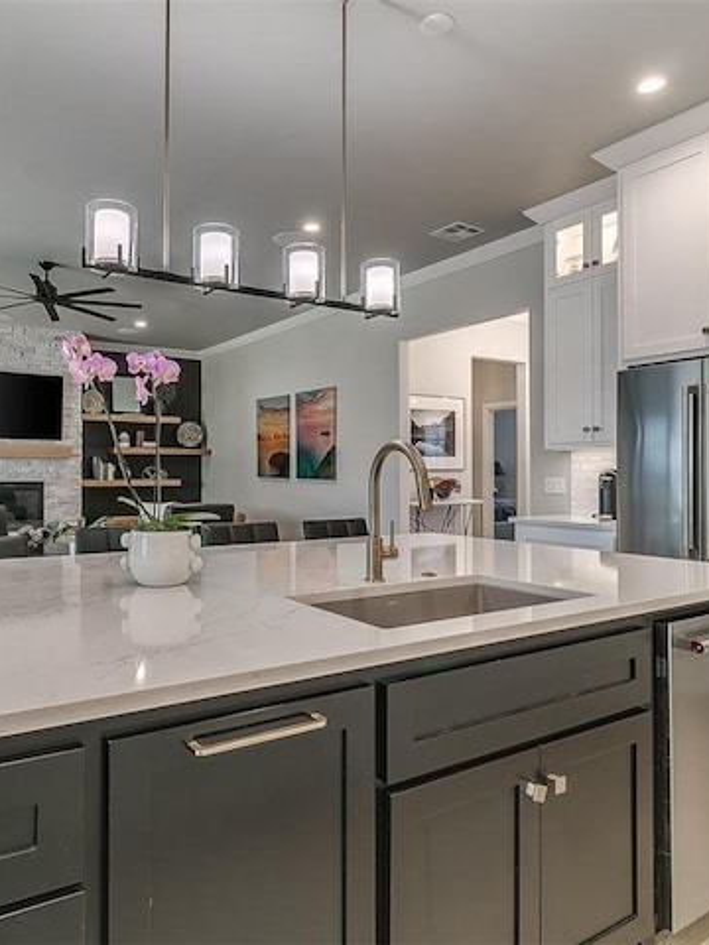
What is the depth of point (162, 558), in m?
1.721
